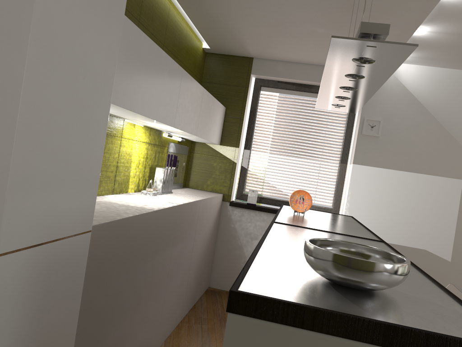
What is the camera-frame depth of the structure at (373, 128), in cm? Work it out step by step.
Opposite edges: (363, 125), (381, 128)
Physical size parallel to the image plane ≈ 19.6 cm
Apparent size = sqrt((381 - 363)^2 + (128 - 125)^2) = 18 px
Focal length ≈ 400 px
Distance = focal length * physical size / apparent size = 400 * 19.6 / 18 = 435.6 cm
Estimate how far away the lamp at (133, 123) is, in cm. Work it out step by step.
Opposite edges: (124, 120), (143, 125)
Physical size parallel to the image plane ≈ 15.0 cm
Apparent size = sqrt((143 - 124)^2 + (125 - 120)^2) = 20 px
Distance = focal length * physical size / apparent size = 400 * 15.0 / 20 = 300.0 cm
